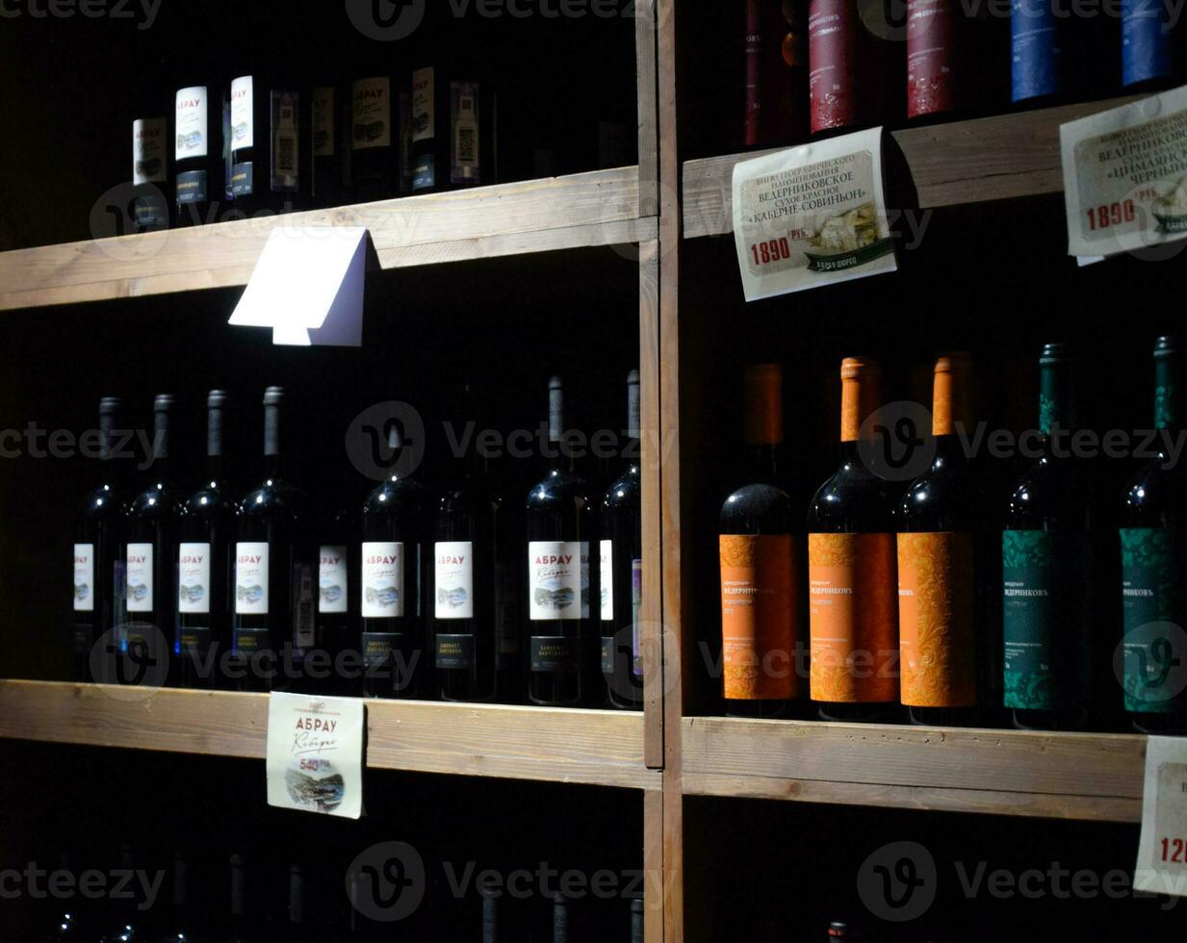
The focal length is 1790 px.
If I'm looking through this camera, how far away is the bottle with burgundy capsule located at column 204, row 564? Measure in feet. Return JSON.
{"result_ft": 6.0}
Tell me how far it is between the price tag located at column 812, row 216 and the bottle with burgundy capsule located at column 204, row 564. Measure in feet. Return JSON.
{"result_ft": 2.5}
What is the Euclidean distance between the point at column 113, row 585 and the bottle with orange label located at column 941, row 567? Measure in feet. Return JSON.
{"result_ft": 3.1}
What distance is the bottle with white label located at column 622, row 570 from the camera at? Measure in feet. Return JSON.
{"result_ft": 5.4}
Looking at this photo, what's the depth of the bottle with green label located at column 1048, row 569? Measure in feet. Return JSON.
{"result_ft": 4.6}
does the price tag located at column 812, row 216 sit further than 10 ft away from the lens
Return JSON.
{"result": false}
The bottle with orange label located at column 941, row 567 is how far from the camera? Measure in feet. Return JSON.
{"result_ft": 4.7}
